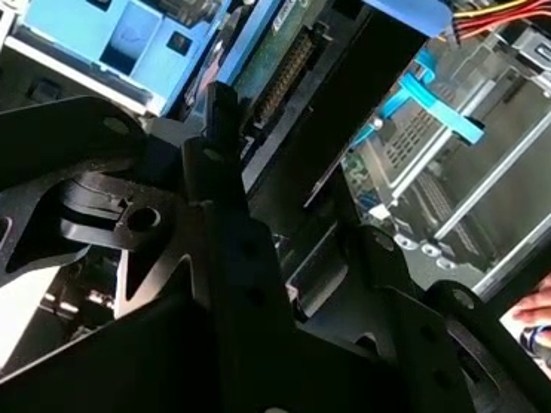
Question: If I'm looking through this camera, how far away is the spot at pixel (85, 25)? Use inches. Roughly is fine.
Answer: 11 inches.

Question: Checking: how far is the spot at pixel (357, 158) from my camera right now? Use inches. Roughly is fine.
Answer: 20 inches.

Question: What's the camera's distance to the spot at pixel (370, 275)? Use inches. Roughly is fine.
Answer: 5 inches.

Question: What's the range from the camera to the spot at pixel (306, 397)? Use inches. Roughly is fine.
Answer: 3 inches.

Question: Could you tell me how far apart the spot at pixel (370, 275) and the spot at pixel (306, 397) really are? Use inches. Roughly is fine.
Answer: 2 inches.

Question: How far from the camera would you say the spot at pixel (389, 309) is? Use inches. Roughly is fine.
Answer: 4 inches.

Question: Estimate depth: the spot at pixel (367, 34). Use inches. Roughly is fine.
Answer: 5 inches.

